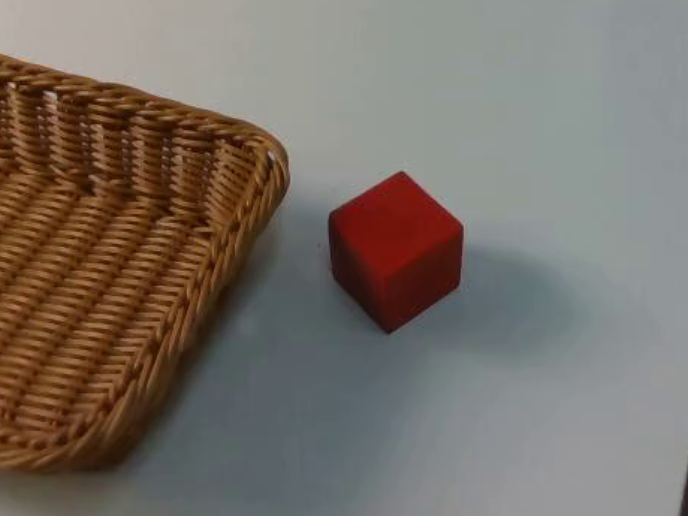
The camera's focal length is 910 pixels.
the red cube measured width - 69 mm
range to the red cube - 443 mm
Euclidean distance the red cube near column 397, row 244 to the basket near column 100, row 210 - 183 mm
